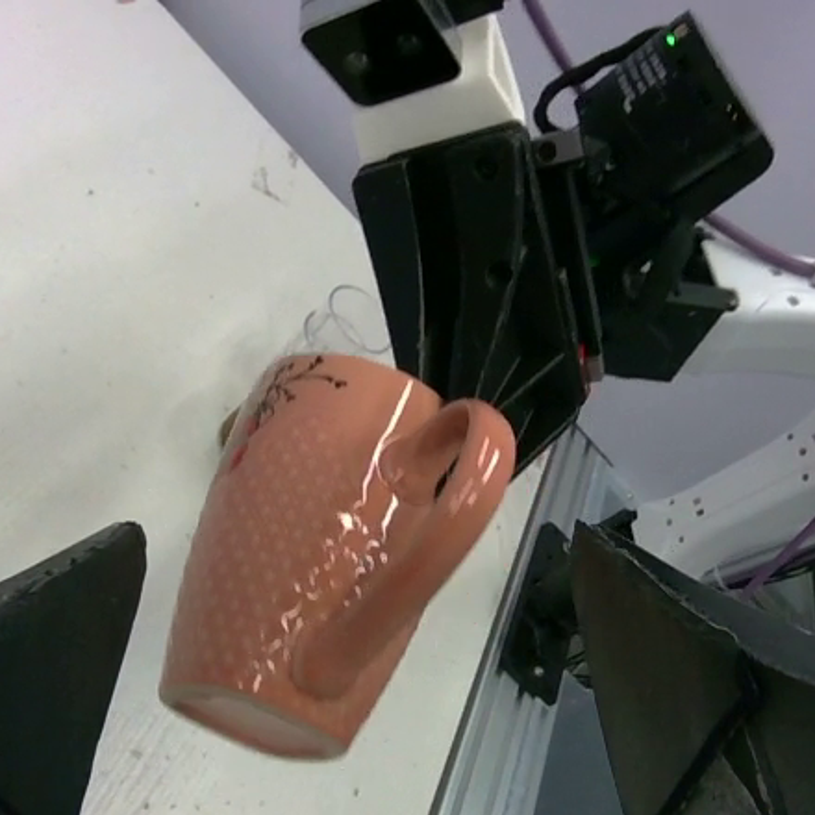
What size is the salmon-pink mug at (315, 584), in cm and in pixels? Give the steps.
Physical size ≈ 11.2 cm
Edges: (249, 744), (403, 375)
Size in pixels = √((403 − 249)² + (744 − 375)²) = 400 px
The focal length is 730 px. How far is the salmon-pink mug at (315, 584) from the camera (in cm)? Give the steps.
Depth = focal length × physical size / size in pixels = 730 × 11.2 / 400 = 20.4 cm
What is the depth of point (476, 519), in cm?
16.7
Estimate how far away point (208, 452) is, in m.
0.549
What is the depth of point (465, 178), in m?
0.222
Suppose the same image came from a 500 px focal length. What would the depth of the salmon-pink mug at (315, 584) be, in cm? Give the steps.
Depth = focal length × physical size / size in pixels = 500 × 11.2 / 400 = 14.0 cm
